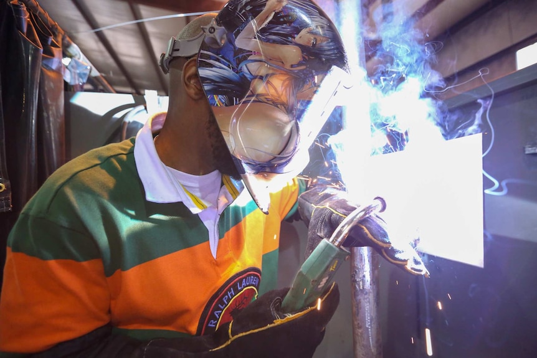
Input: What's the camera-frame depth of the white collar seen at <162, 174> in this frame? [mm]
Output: 507 millimeters
